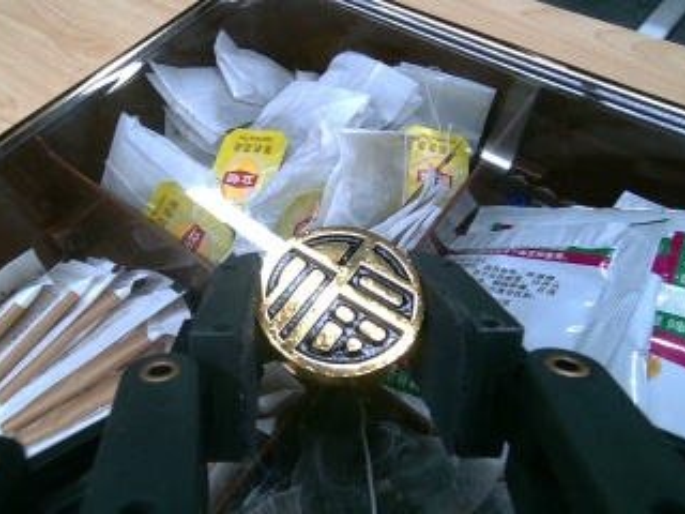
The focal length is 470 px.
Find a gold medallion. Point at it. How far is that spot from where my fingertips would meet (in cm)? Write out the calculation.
Where the fingertips would meet: pixel (329, 284), depth: about 11.2 cm
Gold medallion: pixel (341, 294), depth: about 8.7 cm
Ahead = object depth - fingertip depth = 8.7 - 11.2 = -2.5 cm
Right of the fingertips: about 0.0 cm
Down from the fingertips: about 0.0 cm
Total distance = sqrt(ahead^2 + right^2 + down^2) = sqrt((-2.5)^2 + 0.0^2 + 0.0^2) = 2.5 cm
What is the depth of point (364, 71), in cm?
18.0
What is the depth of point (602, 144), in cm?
16.1
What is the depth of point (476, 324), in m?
0.07
